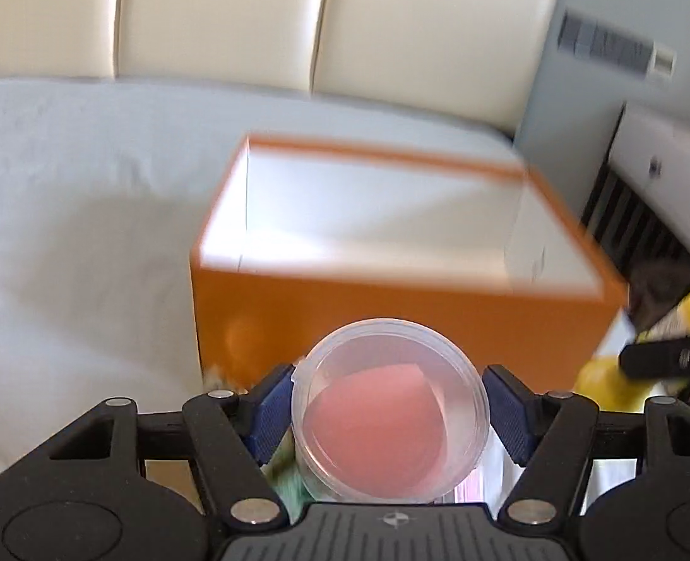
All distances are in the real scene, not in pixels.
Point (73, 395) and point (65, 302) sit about 0.110 m from each other.
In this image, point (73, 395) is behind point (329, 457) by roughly 0.175 m.
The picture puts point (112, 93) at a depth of 0.837 m.
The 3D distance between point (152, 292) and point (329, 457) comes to 0.326 m.
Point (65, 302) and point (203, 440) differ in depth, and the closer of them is point (203, 440).
